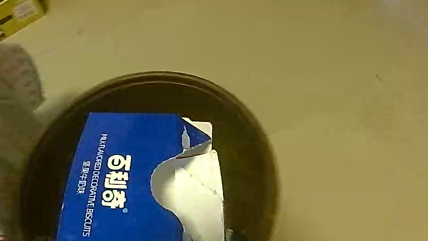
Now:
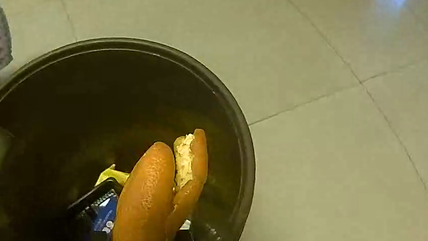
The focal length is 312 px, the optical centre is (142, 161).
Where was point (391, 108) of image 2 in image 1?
[407, 92]
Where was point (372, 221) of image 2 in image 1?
[403, 205]
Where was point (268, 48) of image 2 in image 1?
[282, 54]
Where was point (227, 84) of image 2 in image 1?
[248, 96]
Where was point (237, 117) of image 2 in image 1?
[258, 129]
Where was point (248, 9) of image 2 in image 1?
[258, 20]
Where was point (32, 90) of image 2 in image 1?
[73, 128]
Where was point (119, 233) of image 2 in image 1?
moved
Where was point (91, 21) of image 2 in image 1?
[112, 53]
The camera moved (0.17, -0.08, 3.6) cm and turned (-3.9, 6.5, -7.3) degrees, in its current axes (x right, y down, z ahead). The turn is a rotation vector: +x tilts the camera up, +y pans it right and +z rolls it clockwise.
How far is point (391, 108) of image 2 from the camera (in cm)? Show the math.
Same point in image 1: (407, 92)
Lens distortion: too large to triangulate
Estimated depth ≈ 54.3 cm
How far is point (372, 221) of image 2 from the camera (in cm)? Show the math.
Same point in image 1: (403, 205)
Lens distortion: too large to triangulate
Estimated depth ≈ 44.8 cm
